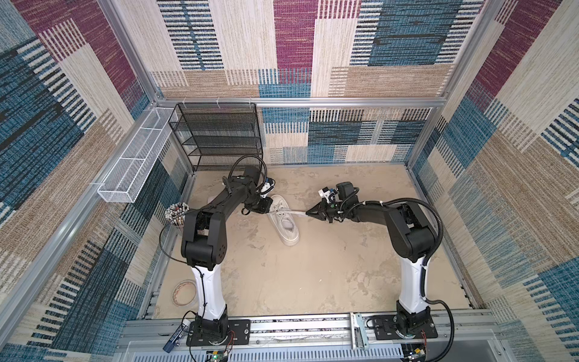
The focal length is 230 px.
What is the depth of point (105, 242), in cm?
69.8
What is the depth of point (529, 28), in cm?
62.5
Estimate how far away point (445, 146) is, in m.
0.982
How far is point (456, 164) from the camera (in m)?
0.921
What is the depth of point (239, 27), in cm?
75.8
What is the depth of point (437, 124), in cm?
103.3
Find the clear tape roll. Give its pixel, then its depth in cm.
(185, 290), 83.1 cm
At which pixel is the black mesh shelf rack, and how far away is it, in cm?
(215, 137), 111.9 cm
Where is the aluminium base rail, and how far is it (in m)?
(339, 338), 0.740 m
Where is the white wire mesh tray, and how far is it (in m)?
(132, 168), 0.750 m
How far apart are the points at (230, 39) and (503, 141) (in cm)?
94.0
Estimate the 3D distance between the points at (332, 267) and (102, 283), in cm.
74.7
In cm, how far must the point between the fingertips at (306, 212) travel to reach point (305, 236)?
10.2
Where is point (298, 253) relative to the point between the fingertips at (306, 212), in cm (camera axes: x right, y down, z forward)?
-3.6, 16.2, -4.1
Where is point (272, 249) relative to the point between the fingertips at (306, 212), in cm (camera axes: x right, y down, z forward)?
-14.2, 14.9, -3.1
